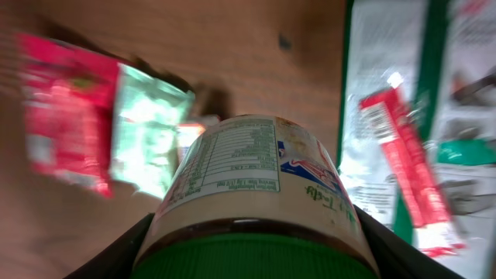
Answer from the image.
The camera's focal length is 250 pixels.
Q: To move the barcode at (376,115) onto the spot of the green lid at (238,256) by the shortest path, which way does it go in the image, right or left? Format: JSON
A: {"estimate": "left"}
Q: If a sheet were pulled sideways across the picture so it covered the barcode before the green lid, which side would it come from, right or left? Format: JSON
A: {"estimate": "right"}
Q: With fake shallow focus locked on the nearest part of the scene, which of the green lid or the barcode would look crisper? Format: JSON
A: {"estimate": "the green lid"}
